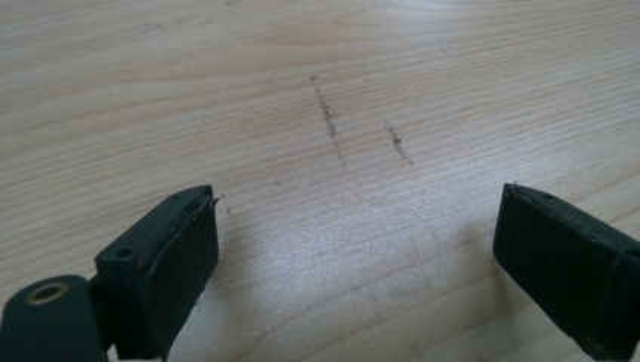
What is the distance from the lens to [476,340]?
0.310ft

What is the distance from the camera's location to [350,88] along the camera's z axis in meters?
0.131

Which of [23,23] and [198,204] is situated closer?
[198,204]

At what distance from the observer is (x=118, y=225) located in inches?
4.48

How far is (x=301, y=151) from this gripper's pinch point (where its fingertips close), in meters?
0.026

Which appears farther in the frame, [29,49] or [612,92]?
[29,49]

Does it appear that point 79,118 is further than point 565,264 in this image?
Yes

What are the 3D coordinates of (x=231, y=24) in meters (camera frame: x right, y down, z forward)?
(-0.040, -0.071, 0.148)

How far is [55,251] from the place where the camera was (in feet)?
0.365

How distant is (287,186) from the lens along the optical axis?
116mm

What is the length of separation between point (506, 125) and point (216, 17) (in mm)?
132

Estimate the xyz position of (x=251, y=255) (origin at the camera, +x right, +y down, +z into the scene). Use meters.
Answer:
(-0.023, 0.024, 0.107)

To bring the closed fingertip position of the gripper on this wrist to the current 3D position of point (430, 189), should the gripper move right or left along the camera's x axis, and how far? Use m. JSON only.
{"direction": "right", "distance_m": 0.028}

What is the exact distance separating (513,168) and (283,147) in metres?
0.082

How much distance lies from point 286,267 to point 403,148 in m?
0.059

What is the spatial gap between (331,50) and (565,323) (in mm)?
121

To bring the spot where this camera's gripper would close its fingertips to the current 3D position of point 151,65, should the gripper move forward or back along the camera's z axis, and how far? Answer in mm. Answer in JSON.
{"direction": "forward", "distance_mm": 28}

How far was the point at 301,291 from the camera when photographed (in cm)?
10.2

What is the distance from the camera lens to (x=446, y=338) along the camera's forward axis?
0.095 m

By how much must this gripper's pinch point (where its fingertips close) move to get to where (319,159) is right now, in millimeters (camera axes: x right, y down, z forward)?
(-10, -15, 6)

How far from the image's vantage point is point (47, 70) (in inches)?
5.65

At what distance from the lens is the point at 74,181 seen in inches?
4.77

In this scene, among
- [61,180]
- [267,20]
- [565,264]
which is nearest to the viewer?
[565,264]

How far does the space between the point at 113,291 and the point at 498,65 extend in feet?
0.485

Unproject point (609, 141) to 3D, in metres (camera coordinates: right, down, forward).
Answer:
(0.103, -0.014, 0.116)

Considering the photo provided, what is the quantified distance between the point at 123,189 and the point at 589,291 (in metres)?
0.138

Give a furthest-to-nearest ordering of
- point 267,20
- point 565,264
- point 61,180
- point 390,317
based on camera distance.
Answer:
1. point 267,20
2. point 61,180
3. point 390,317
4. point 565,264
